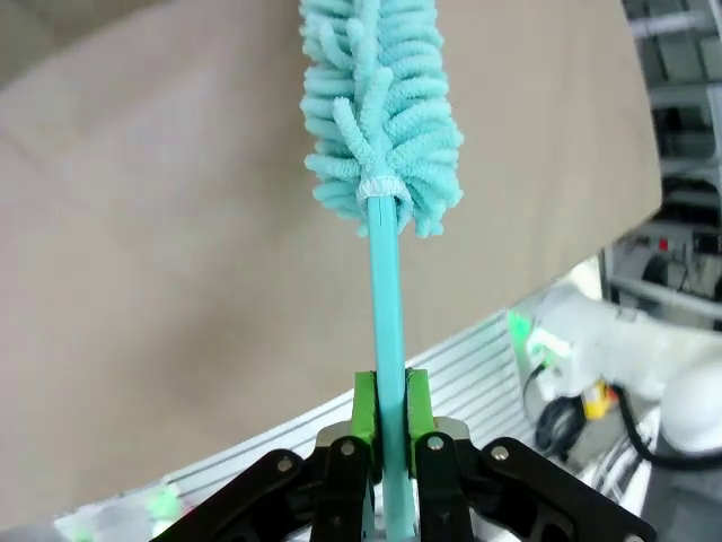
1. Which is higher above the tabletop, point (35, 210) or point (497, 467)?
Point (497, 467) is higher.
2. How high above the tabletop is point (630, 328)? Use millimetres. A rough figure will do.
Its height is 39 millimeters.
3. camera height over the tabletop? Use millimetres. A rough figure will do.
It's 356 millimeters up.
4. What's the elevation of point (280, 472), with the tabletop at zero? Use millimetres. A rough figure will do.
Its height is 272 millimeters.
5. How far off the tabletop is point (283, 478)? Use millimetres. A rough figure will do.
Its height is 274 millimeters.
